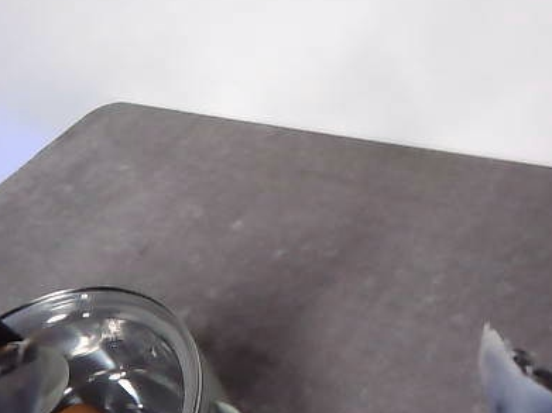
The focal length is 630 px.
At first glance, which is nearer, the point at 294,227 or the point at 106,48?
the point at 294,227

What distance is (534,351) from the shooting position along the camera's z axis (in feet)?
1.821

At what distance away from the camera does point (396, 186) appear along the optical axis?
0.763 meters

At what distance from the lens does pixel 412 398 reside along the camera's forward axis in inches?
21.47

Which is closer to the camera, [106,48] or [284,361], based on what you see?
[284,361]

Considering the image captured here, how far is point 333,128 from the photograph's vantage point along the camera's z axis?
0.875m

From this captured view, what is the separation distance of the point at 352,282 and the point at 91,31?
61.4 cm

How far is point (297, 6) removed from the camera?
77.4cm

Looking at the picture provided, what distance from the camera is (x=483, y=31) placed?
670mm

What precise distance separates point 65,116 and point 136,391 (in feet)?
2.581

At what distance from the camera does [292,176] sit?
82.3 cm

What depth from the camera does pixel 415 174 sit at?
77.1 centimetres

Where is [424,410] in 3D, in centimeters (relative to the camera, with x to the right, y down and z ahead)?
(12.5, 17.3, 53.3)

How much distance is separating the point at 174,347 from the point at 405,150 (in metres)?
0.451

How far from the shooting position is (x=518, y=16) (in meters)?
0.640

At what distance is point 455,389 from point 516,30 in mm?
361

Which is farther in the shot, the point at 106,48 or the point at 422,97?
the point at 106,48

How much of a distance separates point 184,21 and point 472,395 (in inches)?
24.36

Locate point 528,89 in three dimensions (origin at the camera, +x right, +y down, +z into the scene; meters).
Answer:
(0.266, -0.123, 0.684)

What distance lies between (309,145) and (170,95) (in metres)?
0.272

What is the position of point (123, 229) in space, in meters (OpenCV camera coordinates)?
(-0.196, 0.029, 0.816)

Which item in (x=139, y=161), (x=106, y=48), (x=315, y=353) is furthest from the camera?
(x=106, y=48)

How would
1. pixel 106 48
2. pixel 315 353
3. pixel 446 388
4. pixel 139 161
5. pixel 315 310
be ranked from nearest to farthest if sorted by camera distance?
1. pixel 446 388
2. pixel 315 353
3. pixel 315 310
4. pixel 139 161
5. pixel 106 48
